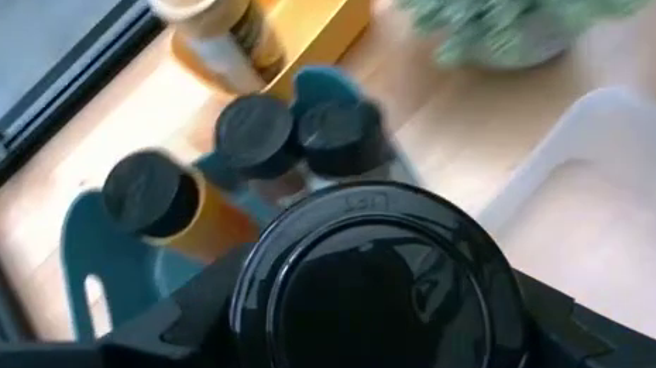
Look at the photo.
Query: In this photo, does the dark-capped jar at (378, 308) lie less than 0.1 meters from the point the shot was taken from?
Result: yes
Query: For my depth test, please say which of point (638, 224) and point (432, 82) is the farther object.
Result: point (432, 82)
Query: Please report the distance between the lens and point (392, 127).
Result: 0.335 meters
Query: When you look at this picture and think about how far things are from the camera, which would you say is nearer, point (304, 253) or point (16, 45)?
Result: point (304, 253)
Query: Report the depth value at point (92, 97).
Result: 0.409 meters
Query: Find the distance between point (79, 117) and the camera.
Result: 0.404 meters
